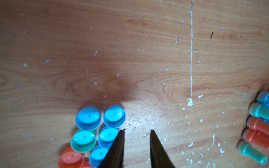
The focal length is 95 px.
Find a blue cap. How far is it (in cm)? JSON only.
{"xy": [107, 137], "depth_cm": 12.1}
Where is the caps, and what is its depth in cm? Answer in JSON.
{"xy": [93, 131], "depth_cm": 11.5}
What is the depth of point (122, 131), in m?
0.091
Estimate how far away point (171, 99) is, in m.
0.139
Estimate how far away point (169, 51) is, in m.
0.125
